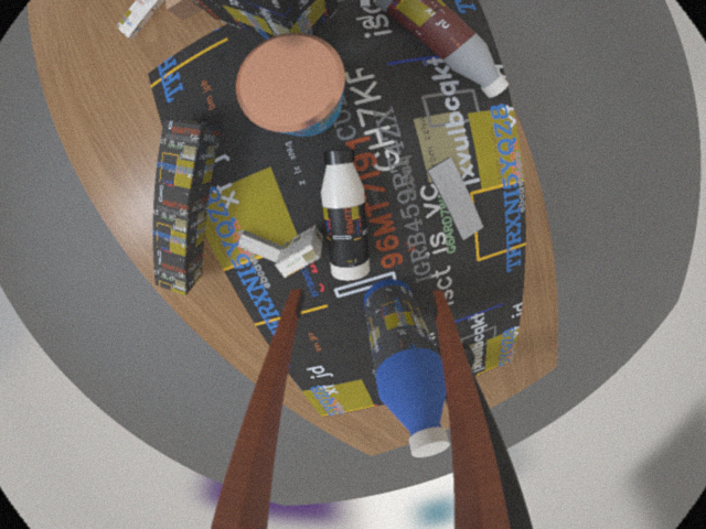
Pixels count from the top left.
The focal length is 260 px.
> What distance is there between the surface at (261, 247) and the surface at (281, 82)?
19.0 centimeters.
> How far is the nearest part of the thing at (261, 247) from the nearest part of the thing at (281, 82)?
12.4 centimeters.
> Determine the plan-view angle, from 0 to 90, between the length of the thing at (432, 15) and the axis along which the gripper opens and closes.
42 degrees.
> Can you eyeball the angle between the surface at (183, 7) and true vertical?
1 degree.
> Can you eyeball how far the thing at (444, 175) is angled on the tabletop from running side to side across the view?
56 degrees.
